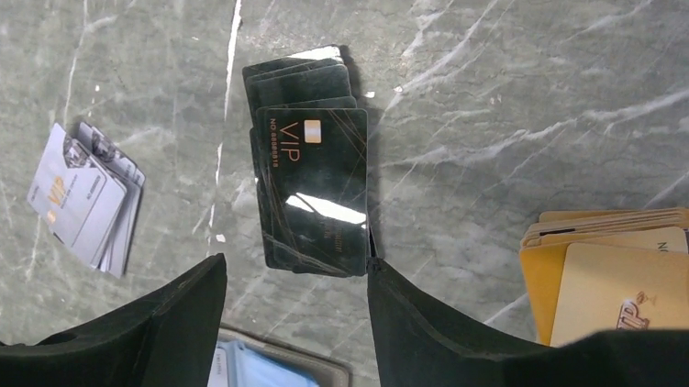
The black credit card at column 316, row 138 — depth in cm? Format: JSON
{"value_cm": 19.6}
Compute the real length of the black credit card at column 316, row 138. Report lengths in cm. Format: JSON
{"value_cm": 8.6}
